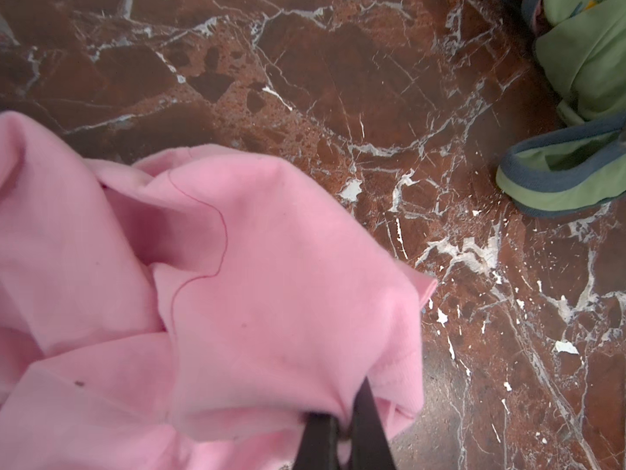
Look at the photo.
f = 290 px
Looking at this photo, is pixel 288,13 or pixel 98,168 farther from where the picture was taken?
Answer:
pixel 288,13
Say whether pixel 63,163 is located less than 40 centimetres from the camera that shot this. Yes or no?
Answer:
yes
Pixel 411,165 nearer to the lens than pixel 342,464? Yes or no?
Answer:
no
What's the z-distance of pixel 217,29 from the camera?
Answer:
23.8 centimetres
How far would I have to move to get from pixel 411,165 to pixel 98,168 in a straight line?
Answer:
21.5 centimetres
